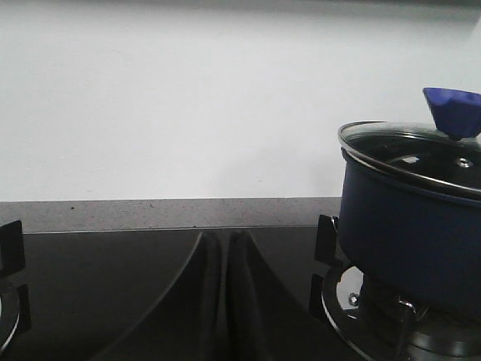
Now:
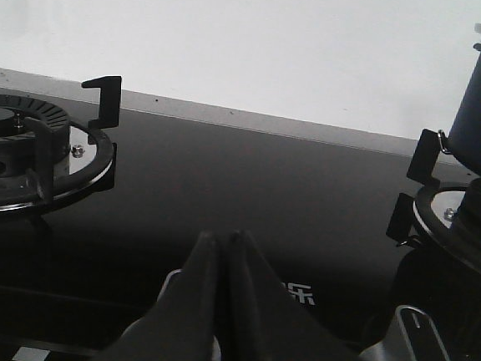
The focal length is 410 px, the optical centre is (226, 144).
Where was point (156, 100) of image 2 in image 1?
[72, 208]
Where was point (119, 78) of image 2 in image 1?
[18, 222]
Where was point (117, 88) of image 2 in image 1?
[17, 232]
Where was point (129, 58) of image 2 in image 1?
[38, 170]
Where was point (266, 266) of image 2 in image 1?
on the gripper
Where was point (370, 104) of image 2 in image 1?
[281, 173]
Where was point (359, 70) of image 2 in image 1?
[265, 144]
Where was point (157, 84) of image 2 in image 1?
[71, 190]
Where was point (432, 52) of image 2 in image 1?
[326, 119]
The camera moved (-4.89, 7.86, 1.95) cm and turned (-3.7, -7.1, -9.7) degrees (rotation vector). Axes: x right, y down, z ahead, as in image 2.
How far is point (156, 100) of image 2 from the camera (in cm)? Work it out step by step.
In image 1: (72, 208)
Lens distortion: small
Corrected for the turn = (72, 208) rotated by (3.7, 7.1, 9.7) degrees = (122, 158)
Disparity in y = 158 - 100 = 58 px
Pixels from centre = 158 - 144 = 14 px
Depth = (focal length × move down - pixels from centre × move ahead) / disparity = (410 × 7.86 - 14 × 1.95) / 58 = (3222.6 - 27.3) / 58 = 3195.3 / 58 = 55.1 cm
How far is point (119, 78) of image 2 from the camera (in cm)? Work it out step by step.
In image 1: (18, 222)
Lens distortion: small
Corrected for the turn = (18, 222) rotated by (3.7, 7.1, 9.7) degrees = (72, 162)
Disparity in y = 162 - 78 = 84 px
Pixels from centre = 162 - 144 = 18 px
Depth = (focal length × move down - pixels from centre × move ahead) / disparity = (410 × 7.86 - 18 × 1.95) / 84 = (3222.6 - 35.1) / 84 = 3187.5 / 84 = 37.9 cm
